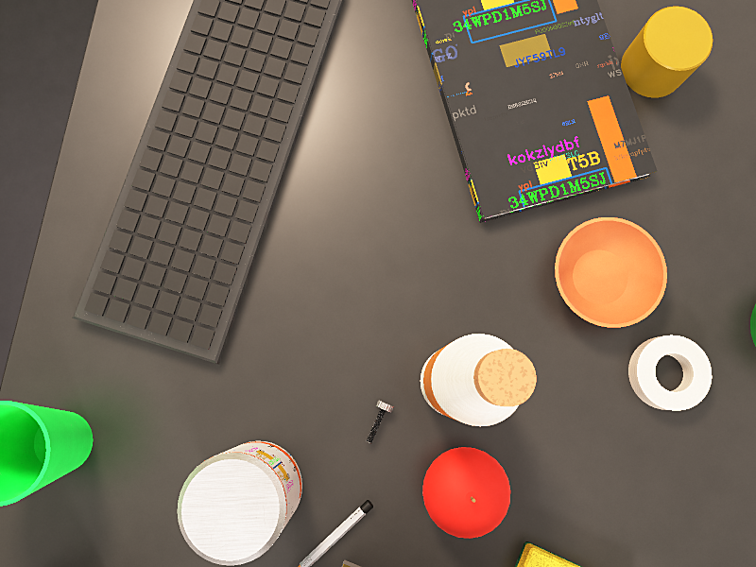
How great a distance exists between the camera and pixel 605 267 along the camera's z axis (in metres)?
0.587

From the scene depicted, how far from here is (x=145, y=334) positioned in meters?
0.567

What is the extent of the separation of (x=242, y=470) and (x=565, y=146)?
38.1 cm

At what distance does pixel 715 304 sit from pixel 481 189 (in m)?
0.228

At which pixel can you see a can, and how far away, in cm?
[239,502], 45.4 cm

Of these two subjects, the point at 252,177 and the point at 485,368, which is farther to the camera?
the point at 252,177

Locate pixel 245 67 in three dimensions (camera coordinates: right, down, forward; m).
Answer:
(-0.119, -0.193, 0.601)

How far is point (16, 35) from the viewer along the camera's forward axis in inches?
57.36

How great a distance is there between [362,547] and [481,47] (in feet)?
1.463

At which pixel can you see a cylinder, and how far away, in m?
(666,51), 0.562 m

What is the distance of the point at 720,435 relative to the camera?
1.867 ft

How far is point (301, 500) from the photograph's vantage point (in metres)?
0.560

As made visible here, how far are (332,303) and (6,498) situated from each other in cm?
28.2

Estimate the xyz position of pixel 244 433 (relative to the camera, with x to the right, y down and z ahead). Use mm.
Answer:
(-113, 127, 568)

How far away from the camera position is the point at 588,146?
0.591m

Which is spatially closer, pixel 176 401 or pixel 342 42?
pixel 176 401

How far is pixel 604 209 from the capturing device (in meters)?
0.599

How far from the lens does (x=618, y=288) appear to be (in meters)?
0.584
